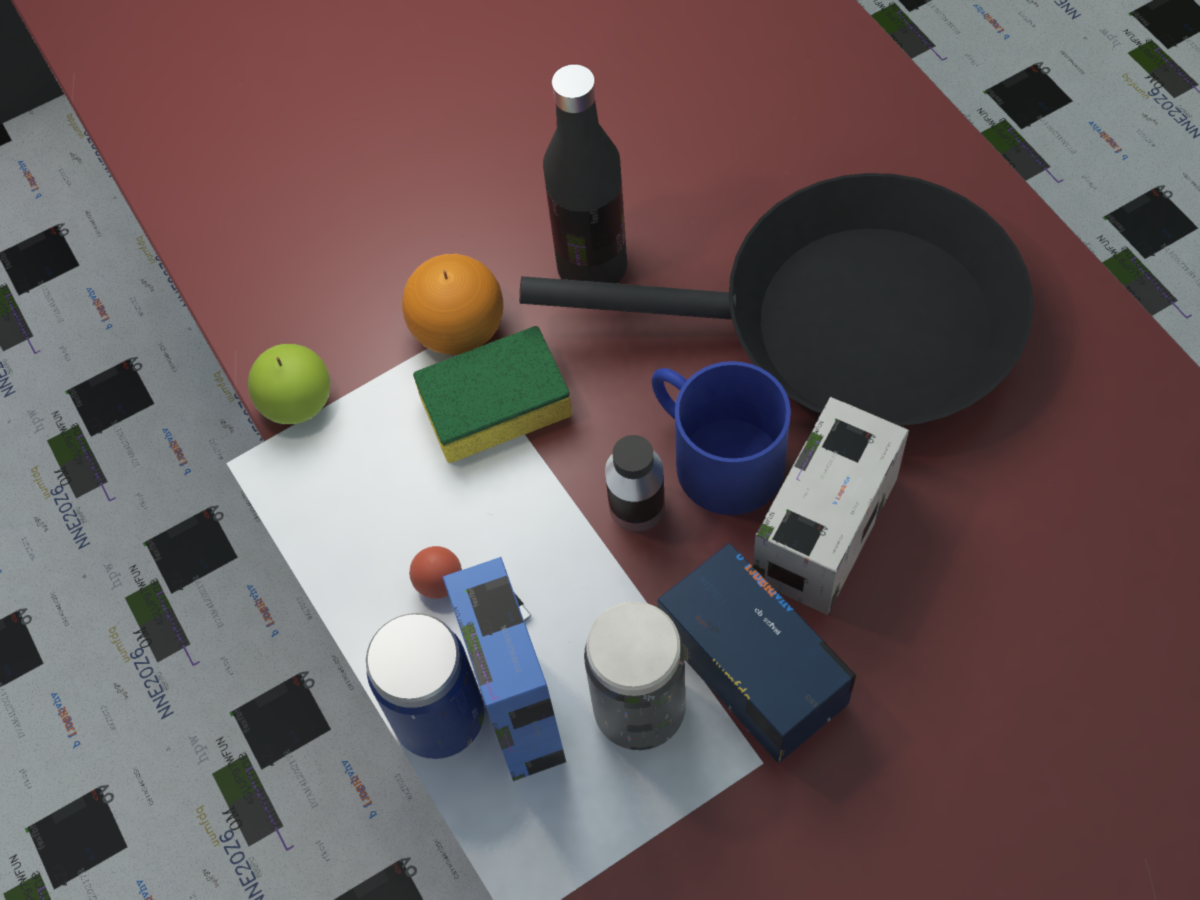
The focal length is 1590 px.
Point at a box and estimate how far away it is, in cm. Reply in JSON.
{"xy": [506, 667], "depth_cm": 100.4}
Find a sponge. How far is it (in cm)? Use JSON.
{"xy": [493, 394], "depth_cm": 124.7}
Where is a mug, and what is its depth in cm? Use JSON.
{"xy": [728, 428], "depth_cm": 126.0}
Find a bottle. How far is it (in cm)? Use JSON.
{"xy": [584, 185], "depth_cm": 120.5}
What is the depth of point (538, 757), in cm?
111.3
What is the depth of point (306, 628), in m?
2.085
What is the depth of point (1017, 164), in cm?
237.1
